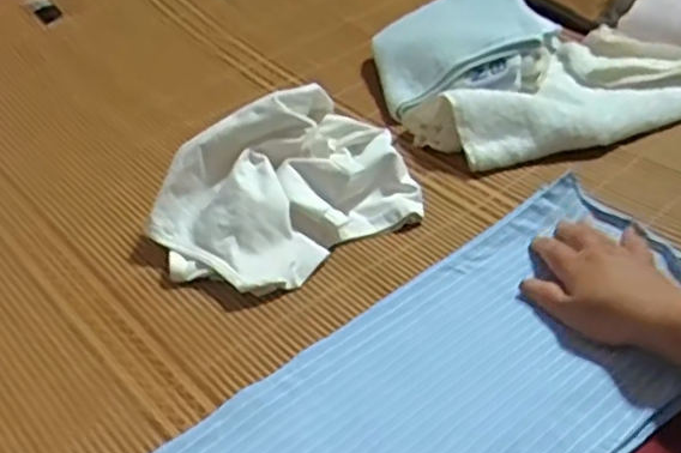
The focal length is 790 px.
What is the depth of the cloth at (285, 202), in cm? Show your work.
Edge pixels: (167, 257), (391, 134)
Physical size ≈ 23.6 cm
Apparent size = √((391 − 167)² + (257 − 134)²) = 256 px
Depth = focal length × physical size / apparent size = 790 × 23.6 / 256 = 72.8 cm
